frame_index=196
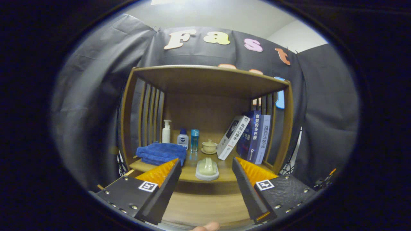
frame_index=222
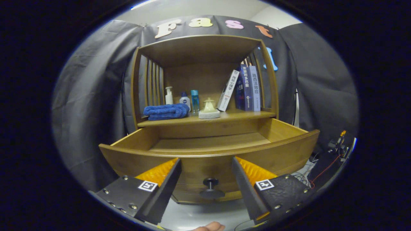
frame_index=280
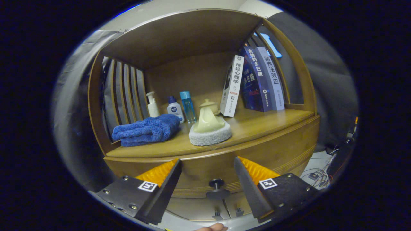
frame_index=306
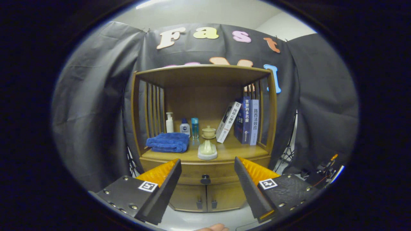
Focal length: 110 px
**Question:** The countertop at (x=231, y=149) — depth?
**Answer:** 468 millimetres.

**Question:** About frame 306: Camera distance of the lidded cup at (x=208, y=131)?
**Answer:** 615 millimetres.

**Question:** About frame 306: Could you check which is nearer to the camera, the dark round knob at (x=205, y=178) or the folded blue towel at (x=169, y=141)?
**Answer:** The dark round knob.

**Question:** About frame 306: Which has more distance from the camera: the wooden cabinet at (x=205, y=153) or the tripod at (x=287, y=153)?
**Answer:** The tripod.

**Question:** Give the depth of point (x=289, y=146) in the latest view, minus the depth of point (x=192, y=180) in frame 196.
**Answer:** 684 millimetres.

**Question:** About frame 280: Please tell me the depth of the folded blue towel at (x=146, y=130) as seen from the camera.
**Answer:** 207 millimetres.

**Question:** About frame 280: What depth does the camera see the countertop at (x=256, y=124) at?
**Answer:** 215 millimetres.

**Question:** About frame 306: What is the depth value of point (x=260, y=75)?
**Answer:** 403 millimetres.

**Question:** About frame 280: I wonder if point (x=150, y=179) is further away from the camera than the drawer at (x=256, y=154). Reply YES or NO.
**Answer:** NO.

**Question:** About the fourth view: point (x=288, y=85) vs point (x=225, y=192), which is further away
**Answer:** Point (x=288, y=85).

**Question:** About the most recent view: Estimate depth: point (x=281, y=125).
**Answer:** 818 millimetres.

